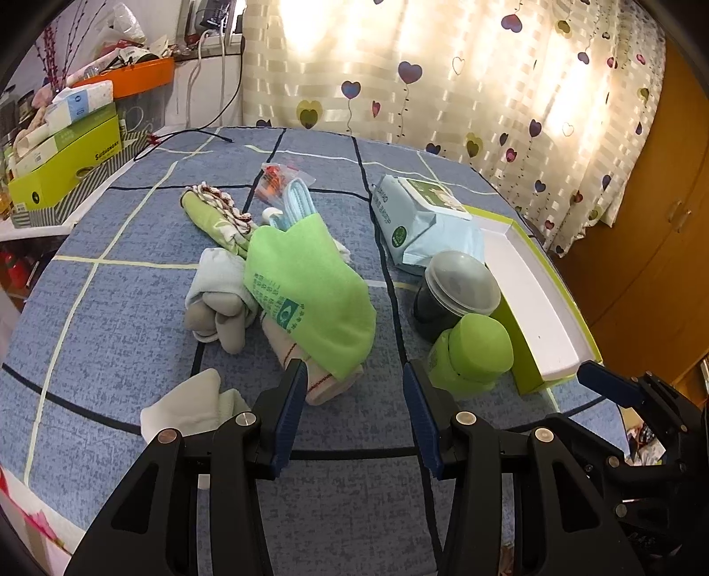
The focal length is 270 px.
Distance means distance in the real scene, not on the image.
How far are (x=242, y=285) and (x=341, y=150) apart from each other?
1.380 ft

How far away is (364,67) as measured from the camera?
1.533 ft

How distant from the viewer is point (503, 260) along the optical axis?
1.175 ft

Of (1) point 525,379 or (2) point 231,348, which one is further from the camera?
(1) point 525,379

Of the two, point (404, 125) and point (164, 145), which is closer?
point (164, 145)

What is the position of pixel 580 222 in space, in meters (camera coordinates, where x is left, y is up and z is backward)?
(-0.859, 0.283, -0.728)

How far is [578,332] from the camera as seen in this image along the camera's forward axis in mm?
271

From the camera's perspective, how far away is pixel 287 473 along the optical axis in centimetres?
14.4

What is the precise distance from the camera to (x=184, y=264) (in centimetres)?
23.0

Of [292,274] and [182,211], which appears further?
[182,211]

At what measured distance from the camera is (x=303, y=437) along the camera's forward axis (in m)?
0.163

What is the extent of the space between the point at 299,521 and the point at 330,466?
0.045m

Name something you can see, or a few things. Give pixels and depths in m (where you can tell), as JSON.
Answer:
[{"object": "beige rolled sock", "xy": [328, 380], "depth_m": 0.154}, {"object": "blue checked table", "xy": [111, 310]}]

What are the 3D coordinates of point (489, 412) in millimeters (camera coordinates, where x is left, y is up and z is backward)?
(-119, -100, -199)

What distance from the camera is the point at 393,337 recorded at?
23.2cm

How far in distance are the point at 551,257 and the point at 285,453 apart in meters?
1.276

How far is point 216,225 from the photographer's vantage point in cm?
21.8

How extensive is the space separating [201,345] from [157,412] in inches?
2.93
